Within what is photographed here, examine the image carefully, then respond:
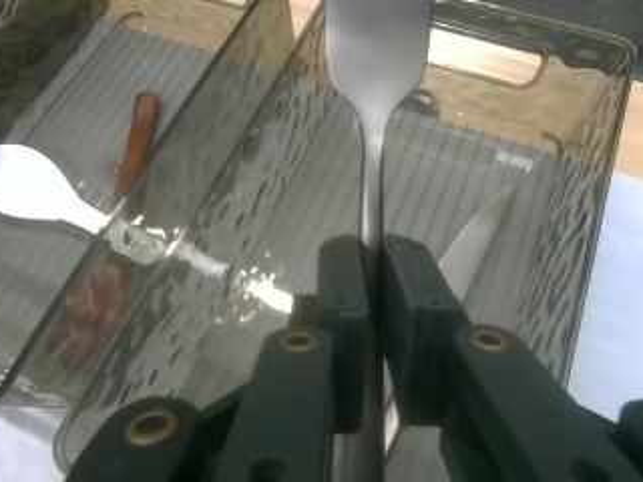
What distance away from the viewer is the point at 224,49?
0.215m

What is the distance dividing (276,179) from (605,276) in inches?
7.46

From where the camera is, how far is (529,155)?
26.7 centimetres

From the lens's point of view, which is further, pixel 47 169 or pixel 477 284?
pixel 47 169

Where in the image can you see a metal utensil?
(378, 61)

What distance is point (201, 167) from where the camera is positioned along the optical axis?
0.233m

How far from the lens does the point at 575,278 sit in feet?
0.552

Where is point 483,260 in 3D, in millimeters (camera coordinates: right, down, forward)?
(91, 11, 242)

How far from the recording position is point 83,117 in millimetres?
300

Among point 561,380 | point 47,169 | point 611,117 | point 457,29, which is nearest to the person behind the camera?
point 561,380

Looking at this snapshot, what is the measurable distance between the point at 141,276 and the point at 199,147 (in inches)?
2.78

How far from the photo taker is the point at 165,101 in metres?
0.301

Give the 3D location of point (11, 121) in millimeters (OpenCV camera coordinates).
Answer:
(-207, -80, 294)

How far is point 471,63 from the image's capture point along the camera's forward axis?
252 millimetres

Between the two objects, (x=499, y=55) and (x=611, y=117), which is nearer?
(x=611, y=117)

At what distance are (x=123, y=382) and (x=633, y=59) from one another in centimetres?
27.0

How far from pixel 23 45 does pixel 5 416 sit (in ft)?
0.743

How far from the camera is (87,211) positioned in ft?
0.821
